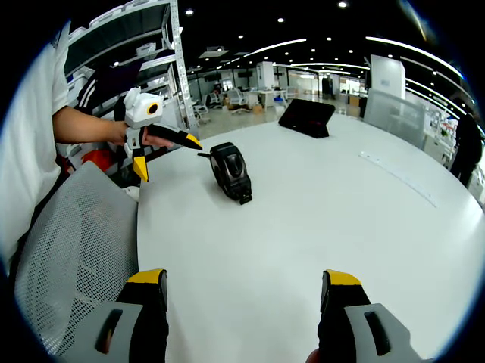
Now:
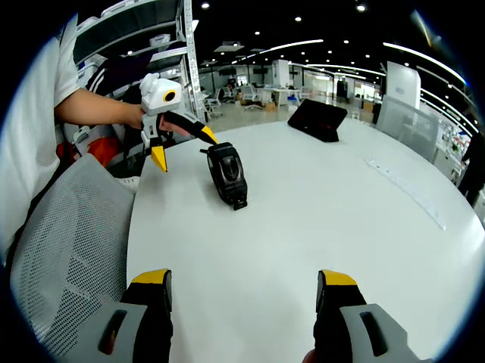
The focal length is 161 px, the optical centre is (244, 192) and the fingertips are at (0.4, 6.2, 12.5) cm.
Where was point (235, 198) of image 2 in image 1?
[240, 193]
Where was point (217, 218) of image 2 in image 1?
[223, 214]
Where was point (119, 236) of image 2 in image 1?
[126, 244]
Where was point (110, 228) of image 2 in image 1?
[116, 235]
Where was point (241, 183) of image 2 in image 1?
[245, 178]
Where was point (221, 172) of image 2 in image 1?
[226, 170]
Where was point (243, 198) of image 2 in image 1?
[248, 193]
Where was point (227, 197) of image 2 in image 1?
[233, 192]
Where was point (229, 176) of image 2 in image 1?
[234, 173]
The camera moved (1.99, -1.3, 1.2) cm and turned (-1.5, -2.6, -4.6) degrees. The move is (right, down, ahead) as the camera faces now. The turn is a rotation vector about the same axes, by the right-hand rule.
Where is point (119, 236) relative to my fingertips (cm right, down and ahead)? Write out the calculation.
In image 1: (126, 244)
Lens distortion: too large to triangulate
Depth: about 22.0 cm
Right of the camera: about -23.0 cm
Down from the camera: about 8.0 cm
Offset = (right, down, depth) - fingertips = (-23.0, 8.0, 22.0) - (0.4, 6.2, 12.5) = (-23.4, 1.8, 9.5) cm
Between the fingers? no
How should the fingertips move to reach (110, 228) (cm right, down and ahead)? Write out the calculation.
In image 1: (116, 235)
Lens distortion: too large to triangulate
Depth: about 20.8 cm
Right of the camera: about -24.1 cm
Down from the camera: about 6.3 cm
Offset = (right, down, depth) - fingertips = (-24.1, 6.3, 20.8) - (0.4, 6.2, 12.5) = (-24.5, 0.1, 8.3) cm
Between the fingers? no
